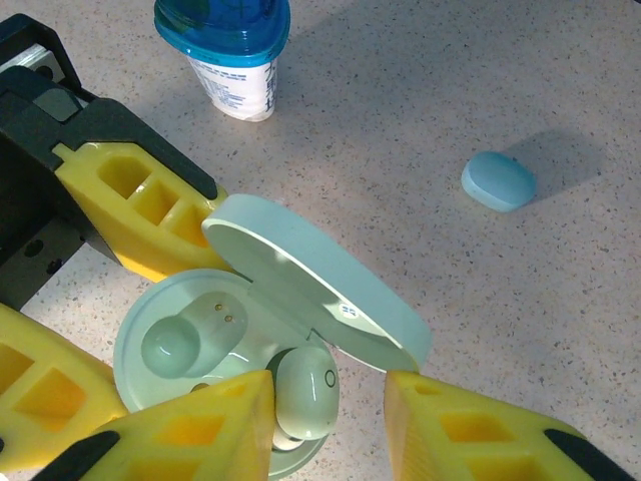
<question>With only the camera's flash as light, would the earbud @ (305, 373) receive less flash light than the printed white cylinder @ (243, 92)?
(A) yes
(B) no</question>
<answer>(B) no</answer>
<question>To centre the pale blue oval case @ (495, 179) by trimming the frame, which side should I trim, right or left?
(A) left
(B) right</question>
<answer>(A) left</answer>
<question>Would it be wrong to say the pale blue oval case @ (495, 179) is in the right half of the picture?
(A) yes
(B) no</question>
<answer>(B) no</answer>
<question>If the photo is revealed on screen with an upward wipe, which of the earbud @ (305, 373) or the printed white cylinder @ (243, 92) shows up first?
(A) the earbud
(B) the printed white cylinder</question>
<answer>(A) the earbud</answer>
